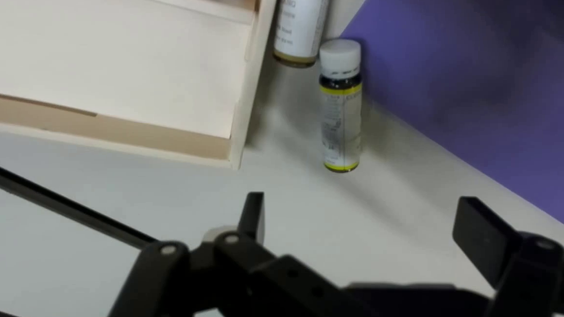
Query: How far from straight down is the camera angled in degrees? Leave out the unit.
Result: 36
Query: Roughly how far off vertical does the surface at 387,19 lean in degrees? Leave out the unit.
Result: 89
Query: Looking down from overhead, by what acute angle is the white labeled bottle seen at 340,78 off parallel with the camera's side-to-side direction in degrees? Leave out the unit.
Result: 84
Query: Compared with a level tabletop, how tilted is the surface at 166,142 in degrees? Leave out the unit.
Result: 87
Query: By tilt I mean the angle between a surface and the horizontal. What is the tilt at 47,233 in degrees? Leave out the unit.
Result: 0
